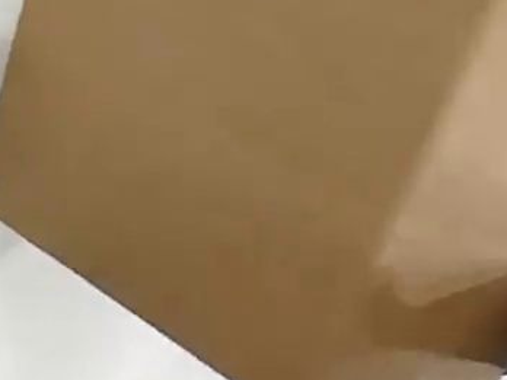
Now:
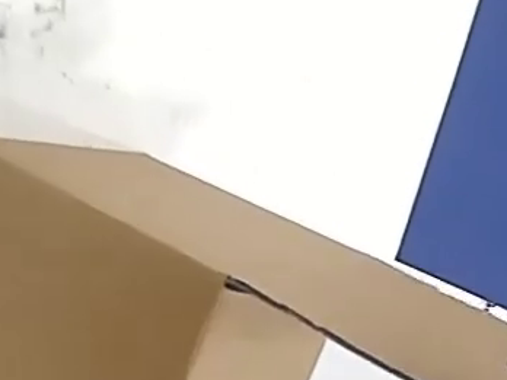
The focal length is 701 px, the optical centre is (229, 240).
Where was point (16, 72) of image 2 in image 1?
out of view
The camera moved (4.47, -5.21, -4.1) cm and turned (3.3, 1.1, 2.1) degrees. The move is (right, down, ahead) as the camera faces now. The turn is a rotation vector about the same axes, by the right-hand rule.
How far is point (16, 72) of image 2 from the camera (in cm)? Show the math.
Same point in image 1: out of view, so can't triangulate
Depth by eye ≈ 17.3 cm
